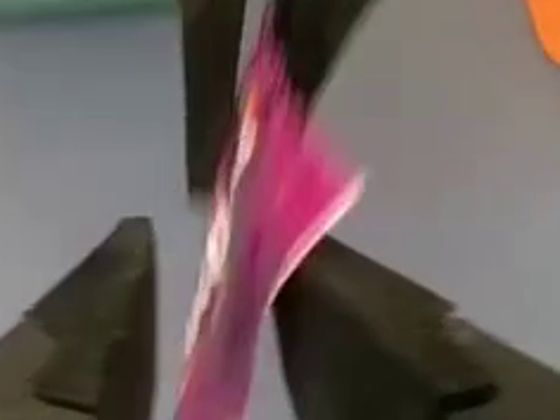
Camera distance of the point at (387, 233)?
28.6 cm

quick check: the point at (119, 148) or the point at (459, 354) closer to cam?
the point at (459, 354)

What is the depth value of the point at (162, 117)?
29.4 cm

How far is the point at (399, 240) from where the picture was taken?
28.6 cm

